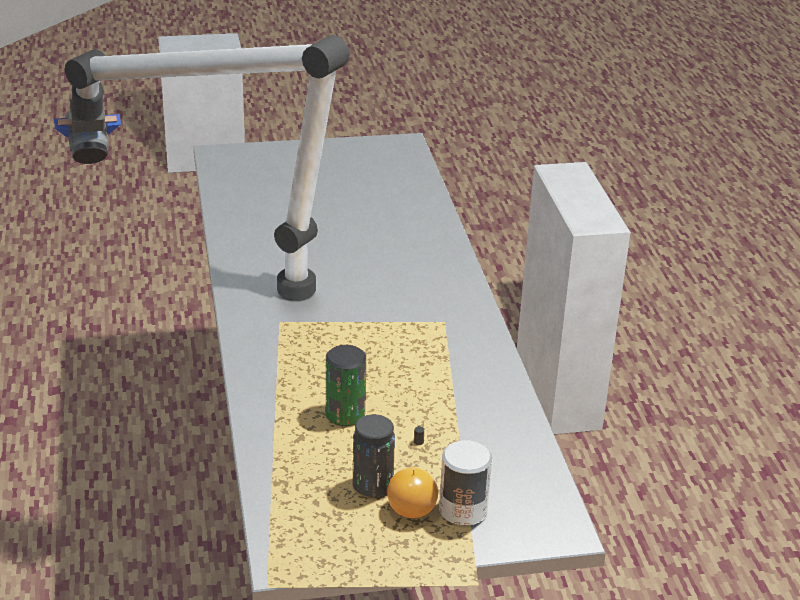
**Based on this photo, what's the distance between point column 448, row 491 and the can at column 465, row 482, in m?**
About 0.04 meters.

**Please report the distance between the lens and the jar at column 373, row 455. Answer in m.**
About 2.06 meters.

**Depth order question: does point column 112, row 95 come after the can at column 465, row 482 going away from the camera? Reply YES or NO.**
YES.

